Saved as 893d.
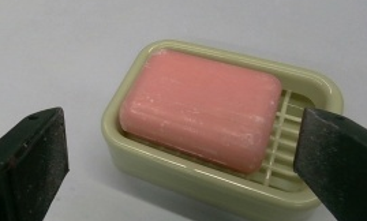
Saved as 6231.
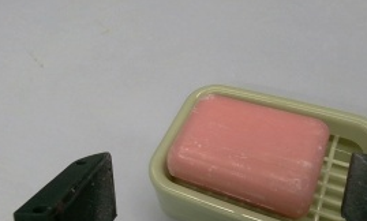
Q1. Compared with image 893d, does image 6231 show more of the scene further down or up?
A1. Up

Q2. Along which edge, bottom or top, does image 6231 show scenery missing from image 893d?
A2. Top

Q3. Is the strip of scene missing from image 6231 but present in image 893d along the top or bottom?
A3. Bottom

